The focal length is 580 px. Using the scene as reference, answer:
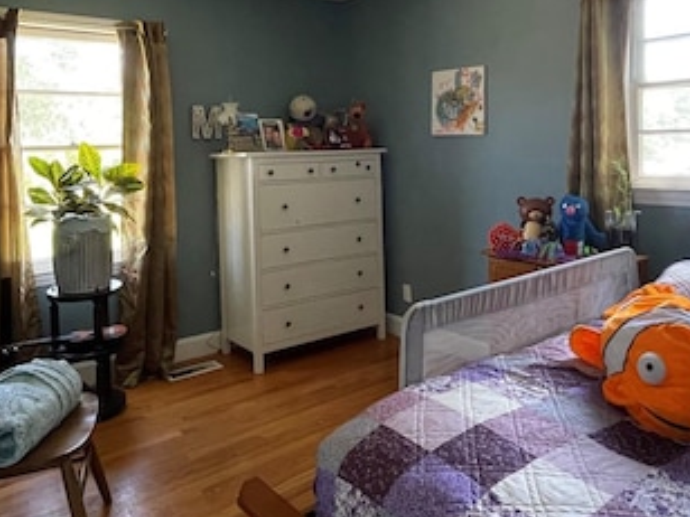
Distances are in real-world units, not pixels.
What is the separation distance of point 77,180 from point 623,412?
8.07 ft

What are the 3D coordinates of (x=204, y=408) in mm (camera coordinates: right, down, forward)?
(-712, 720, 3037)

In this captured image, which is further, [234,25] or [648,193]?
[234,25]

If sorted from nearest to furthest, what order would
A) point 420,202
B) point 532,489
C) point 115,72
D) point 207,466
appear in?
point 532,489 → point 207,466 → point 115,72 → point 420,202

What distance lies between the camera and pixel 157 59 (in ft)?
10.3

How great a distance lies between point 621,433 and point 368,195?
2595 millimetres

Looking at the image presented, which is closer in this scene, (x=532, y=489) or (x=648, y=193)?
(x=532, y=489)

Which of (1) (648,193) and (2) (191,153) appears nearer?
(1) (648,193)

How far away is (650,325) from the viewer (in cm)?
152

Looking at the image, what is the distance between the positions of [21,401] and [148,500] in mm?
735

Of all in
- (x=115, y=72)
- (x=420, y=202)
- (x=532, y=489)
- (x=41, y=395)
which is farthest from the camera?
(x=420, y=202)

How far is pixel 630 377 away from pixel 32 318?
2724 mm

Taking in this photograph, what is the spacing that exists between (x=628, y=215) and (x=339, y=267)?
1.74 m

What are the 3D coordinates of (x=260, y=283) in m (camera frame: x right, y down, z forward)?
(-0.50, 0.11, 3.42)

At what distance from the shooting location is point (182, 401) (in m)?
3.12

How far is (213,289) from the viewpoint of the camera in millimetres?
3741

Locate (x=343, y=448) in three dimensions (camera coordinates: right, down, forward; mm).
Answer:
(-6, 414, 1389)

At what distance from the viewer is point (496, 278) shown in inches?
113

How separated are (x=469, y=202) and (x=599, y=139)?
0.94m

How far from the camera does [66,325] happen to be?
321cm

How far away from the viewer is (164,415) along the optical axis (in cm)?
298

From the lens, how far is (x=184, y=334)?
3.65m

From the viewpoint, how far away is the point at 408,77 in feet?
12.1
